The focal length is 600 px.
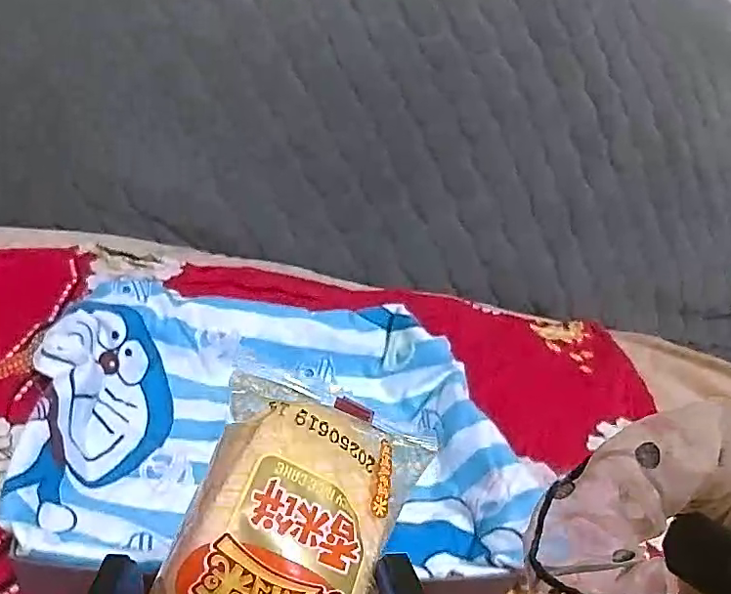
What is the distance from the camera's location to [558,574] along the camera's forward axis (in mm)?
143

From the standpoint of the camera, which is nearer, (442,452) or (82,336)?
(82,336)

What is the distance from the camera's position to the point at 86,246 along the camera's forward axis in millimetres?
580

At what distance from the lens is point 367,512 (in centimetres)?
11.3

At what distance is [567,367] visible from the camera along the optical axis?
61.9 cm

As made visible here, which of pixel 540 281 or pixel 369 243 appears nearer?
pixel 369 243

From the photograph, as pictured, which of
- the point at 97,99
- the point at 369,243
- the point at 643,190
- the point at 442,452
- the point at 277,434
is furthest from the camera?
the point at 643,190

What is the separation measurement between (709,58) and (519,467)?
2.537 feet

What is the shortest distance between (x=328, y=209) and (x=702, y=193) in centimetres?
60.0

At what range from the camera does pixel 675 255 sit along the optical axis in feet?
2.877

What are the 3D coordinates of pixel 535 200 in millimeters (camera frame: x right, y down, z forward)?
(229, -134, 789)

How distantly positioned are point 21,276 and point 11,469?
281 millimetres

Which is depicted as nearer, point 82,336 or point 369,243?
point 82,336

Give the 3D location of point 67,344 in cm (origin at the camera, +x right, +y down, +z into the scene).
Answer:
(-20.8, 2.8, 38.9)

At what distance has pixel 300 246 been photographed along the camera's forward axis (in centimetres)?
73.3

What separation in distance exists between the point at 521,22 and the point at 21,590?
0.778 metres

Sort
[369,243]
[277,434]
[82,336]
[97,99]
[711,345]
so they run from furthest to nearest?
[711,345], [369,243], [97,99], [82,336], [277,434]

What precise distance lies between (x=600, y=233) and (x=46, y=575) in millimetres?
803

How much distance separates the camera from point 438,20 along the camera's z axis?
67.6 centimetres

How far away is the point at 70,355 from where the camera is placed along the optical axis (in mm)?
375

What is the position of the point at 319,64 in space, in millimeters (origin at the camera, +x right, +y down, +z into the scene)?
(-44, -270, 664)

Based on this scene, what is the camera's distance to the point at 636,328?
35.56 inches

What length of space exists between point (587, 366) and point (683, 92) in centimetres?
48.3
